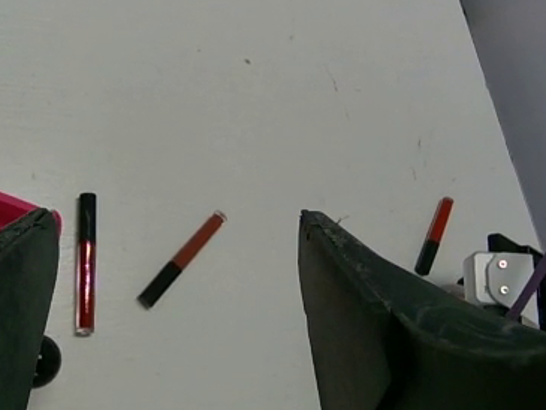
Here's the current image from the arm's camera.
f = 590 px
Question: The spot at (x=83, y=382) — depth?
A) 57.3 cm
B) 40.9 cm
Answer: B) 40.9 cm

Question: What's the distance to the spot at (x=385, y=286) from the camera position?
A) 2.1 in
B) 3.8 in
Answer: B) 3.8 in

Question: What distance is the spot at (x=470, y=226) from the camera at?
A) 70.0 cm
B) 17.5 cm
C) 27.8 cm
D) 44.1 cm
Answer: A) 70.0 cm

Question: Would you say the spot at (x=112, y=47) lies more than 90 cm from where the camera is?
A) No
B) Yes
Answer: A) No

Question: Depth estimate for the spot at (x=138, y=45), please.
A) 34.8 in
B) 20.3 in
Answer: B) 20.3 in

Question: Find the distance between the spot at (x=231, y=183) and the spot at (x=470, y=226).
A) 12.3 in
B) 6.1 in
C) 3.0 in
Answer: A) 12.3 in

